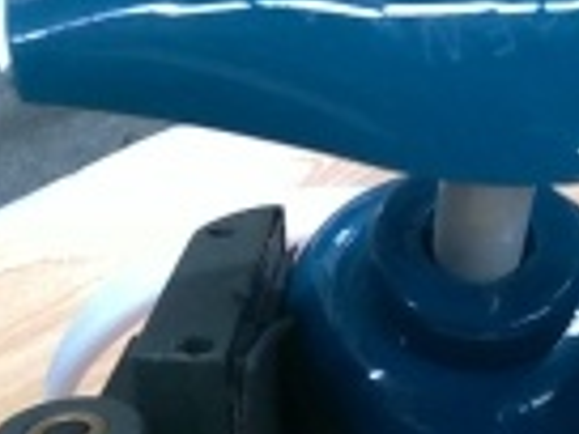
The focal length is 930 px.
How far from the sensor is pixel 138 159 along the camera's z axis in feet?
1.19

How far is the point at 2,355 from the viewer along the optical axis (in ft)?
1.02

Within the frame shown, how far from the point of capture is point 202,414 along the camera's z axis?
0.08 m

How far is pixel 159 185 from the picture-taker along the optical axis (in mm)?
353

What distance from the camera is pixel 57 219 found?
348 millimetres

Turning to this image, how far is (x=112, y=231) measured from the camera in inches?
13.39

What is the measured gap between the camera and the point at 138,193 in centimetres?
35.1
